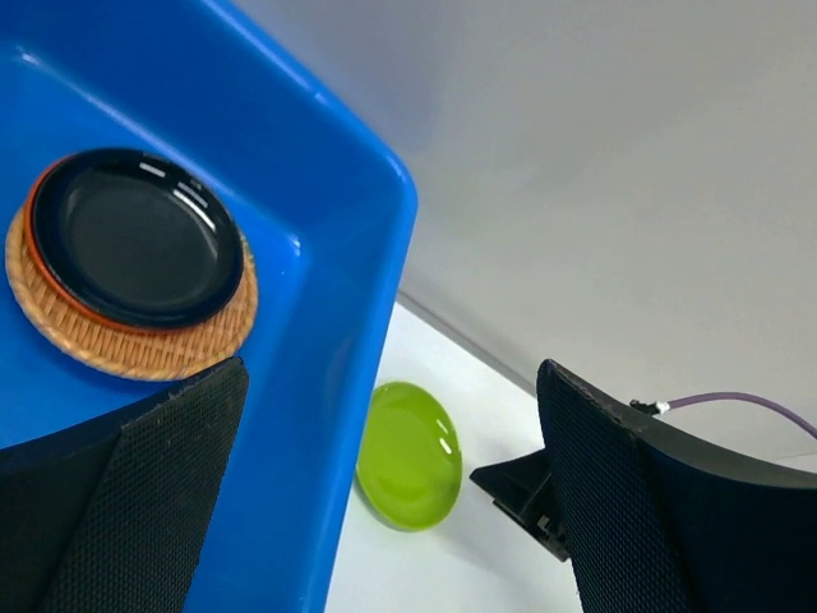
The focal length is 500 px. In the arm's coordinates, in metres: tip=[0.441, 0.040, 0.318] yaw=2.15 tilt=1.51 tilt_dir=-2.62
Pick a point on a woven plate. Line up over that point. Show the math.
Woven plate: at (128, 358)
Where the gripper would land: (101, 522)
Error right in the picture ≈ -0.027 m (as if seen from straight overhead; perspective puts the point's pixel right of the landing spot)
Error up in the picture ≈ 0.094 m
Picture right, in the arm's axes = (cos(yaw), sin(yaw)) = (cos(2.15), sin(2.15)) = (-0.547, 0.837)
Picture up, in the arm's axes = (-sin(yaw), cos(yaw)) = (-0.837, -0.547)
Move = error right * picture right + error up * picture up = -0.027 * (-0.547, 0.837) + 0.094 * (-0.837, -0.547) = (-0.064, -0.074) m
Target = tip + move = (0.441, 0.040) + (-0.064, -0.074) = (0.377, -0.034) m
Length of the move = sqrt((-0.064)^2 + (-0.074)^2) = 0.098 m
Lined up to begin with (within 0.02 m)? 0.098 >= 0.02, so no
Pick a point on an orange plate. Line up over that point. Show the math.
Orange plate: at (28, 236)
Where the gripper would land: (101, 522)
Error right in the picture ≈ -0.109 m
Error up in the picture ≈ 0.146 m
Picture right, in the arm's axes = (cos(yaw), sin(yaw)) = (cos(2.15), sin(2.15)) = (-0.547, 0.837)
Picture up, in the arm's axes = (-sin(yaw), cos(yaw)) = (-0.837, -0.547)
Move = error right * picture right + error up * picture up = -0.109 * (-0.547, 0.837) + 0.146 * (-0.837, -0.547) = (-0.063, -0.171) m
Target = tip + move = (0.441, 0.040) + (-0.063, -0.171) = (0.378, -0.131) m
Length of the move = sqrt((-0.063)^2 + (-0.171)^2) = 0.182 m
Lined up to begin with (within 0.02 m)? 0.182 >= 0.02, so no
